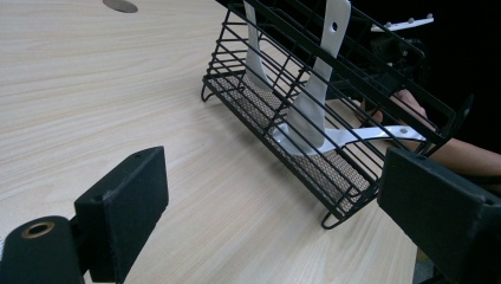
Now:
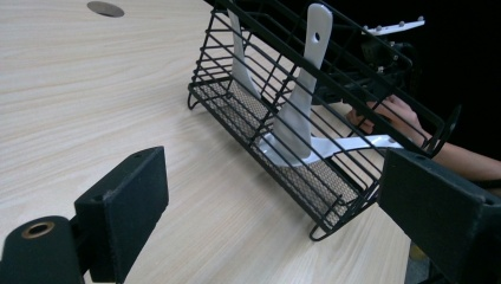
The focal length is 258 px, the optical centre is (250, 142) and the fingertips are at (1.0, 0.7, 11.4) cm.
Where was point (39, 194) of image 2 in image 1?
[65, 176]
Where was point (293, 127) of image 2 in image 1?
[308, 116]
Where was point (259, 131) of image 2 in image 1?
[273, 121]
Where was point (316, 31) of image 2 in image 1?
[334, 20]
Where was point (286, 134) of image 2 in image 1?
[301, 123]
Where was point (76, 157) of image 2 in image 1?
[97, 143]
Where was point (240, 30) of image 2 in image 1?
[256, 22]
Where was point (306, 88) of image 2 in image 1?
[322, 77]
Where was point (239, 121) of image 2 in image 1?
[253, 112]
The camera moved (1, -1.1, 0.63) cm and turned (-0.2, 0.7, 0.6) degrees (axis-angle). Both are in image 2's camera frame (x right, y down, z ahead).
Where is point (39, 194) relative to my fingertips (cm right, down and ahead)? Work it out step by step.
Same point in image 1: (65, 176)
Lens distortion: small
Corrected for the turn = (65, 176) rotated by (0.2, -0.7, -0.6) degrees = (61, 177)
Parallax in x = 61 − 39 = 22 px
Pixels from centre = 61 − 250 = -189 px
Depth = (focal length × move right − pixels from centre × move ahead) / parallax = (258 × 1 − (-189) × 0.63) / 22 = (258 − (-119.07)) / 22 = 377.07 / 22 = 17.1 cm
Right of the camera ≈ -14.2 cm
Down from the camera ≈ 3.5 cm
From the fingertips = (right, down, depth) − fingertips = (-14.2, 3.5, 17.1) − (1.0, 0.7, 11.4) = (-15.2, 2.8, 5.7) cm
Between the fingers? no
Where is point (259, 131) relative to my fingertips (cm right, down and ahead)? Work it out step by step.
Same point in image 1: (273, 121)
Lens distortion: small
Corrected for the turn = (273, 121) rotated by (0.2, -0.7, -0.6) degrees = (270, 120)
Parallax in x = 270 − 259 = 11 px
Pixels from centre = 270 − 250 = 20 px
Depth = (focal length × move right − pixels from centre × move ahead) / parallax = (258 × 1 − 20 × 0.63) / 11 = (258 − 12.6) / 11 = 245.4 / 11 = 22.3 cm
Right of the camera = (x − centre x) × depth / focal length = (259 − 250) × 22.3 / 258 = 0.8 cm
Down from the camera = (y − centre y) × depth / focal length = (131 − 142) × 22.3 / 258 = -1.0 cm
From the fingertips = (right, down, depth) − fingertips = (0.8, -1.0, 22.3) − (1.0, 0.7, 11.4) = (-0.2, -1.7, 10.9) cm
Between the fingers? no
